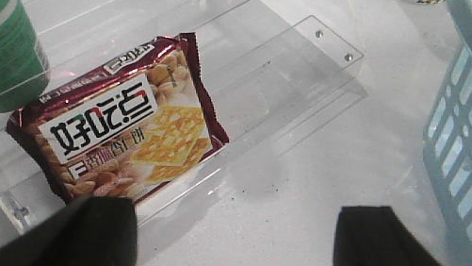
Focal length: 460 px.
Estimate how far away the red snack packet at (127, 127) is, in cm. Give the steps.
Physical span ≈ 13.7 cm
Endpoints: (44, 171), (204, 88)
Span in the image = sqrt((204 - 44)^2 + (171 - 88)^2) = 180 px
Depth = focal length * physical span / span in the image = 460 * 13.7 / 180 = 35.0 cm
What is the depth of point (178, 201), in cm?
40.8
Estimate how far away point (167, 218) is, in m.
0.400
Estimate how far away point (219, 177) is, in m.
0.423
